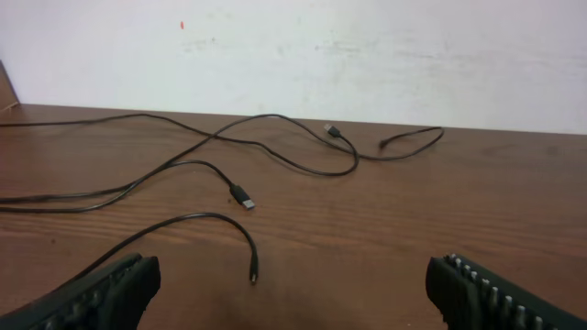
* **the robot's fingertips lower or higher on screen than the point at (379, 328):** higher
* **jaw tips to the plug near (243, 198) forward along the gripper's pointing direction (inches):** 9.8
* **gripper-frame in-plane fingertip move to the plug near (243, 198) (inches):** left 2.6 / down 5.2
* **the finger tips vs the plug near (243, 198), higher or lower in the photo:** lower
